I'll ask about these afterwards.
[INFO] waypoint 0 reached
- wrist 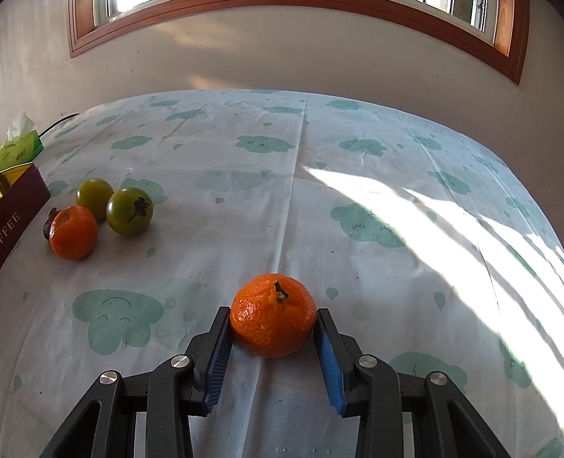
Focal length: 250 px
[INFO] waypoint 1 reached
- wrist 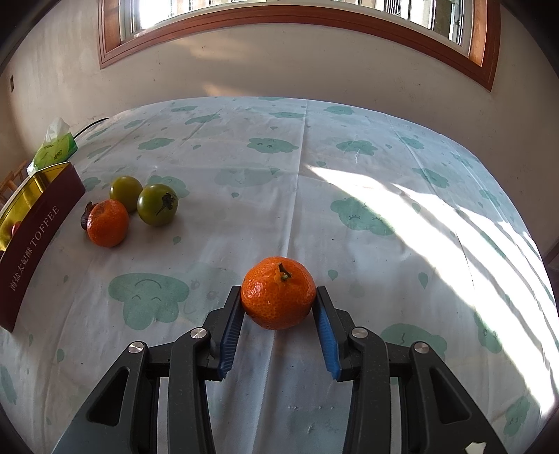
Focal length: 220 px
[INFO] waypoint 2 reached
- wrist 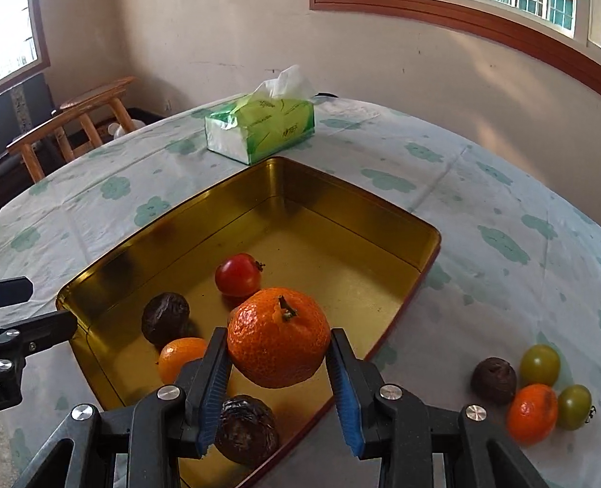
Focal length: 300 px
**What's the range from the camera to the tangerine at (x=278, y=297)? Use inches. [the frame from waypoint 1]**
3.8 in

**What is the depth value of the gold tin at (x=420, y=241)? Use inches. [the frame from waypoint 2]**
8.8 in

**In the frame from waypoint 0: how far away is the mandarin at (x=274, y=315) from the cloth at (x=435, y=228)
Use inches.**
6.6 in

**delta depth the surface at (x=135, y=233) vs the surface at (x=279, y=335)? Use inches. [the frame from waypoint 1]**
1.8 in

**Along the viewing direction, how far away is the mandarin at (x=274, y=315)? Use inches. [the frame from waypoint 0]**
3.7 in

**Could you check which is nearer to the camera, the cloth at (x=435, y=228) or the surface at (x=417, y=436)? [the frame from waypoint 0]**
the surface at (x=417, y=436)

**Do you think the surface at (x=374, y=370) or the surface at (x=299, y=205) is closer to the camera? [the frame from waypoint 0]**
the surface at (x=374, y=370)

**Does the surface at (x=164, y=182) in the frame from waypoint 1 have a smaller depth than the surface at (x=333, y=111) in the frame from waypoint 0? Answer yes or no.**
yes

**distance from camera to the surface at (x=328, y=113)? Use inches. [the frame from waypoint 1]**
14.3 in

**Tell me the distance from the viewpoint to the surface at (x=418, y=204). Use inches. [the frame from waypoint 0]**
8.1 in

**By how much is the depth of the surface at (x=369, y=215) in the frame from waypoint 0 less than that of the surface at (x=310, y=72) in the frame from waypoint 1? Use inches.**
12.3 in

